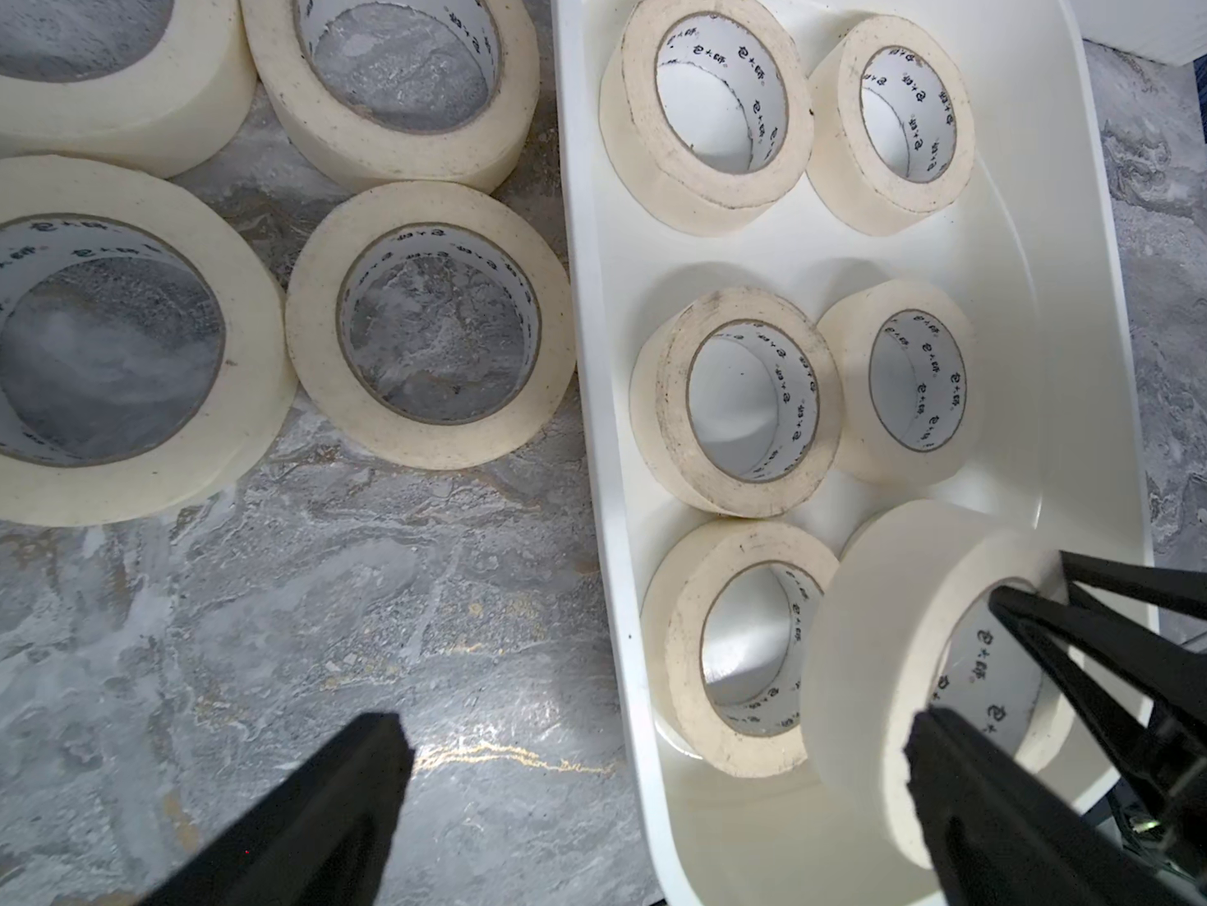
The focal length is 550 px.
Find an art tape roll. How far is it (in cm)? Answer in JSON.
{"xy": [699, 26], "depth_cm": 29.3}
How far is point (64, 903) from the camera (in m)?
0.199
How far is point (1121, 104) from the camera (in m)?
0.499
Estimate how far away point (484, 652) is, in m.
0.260
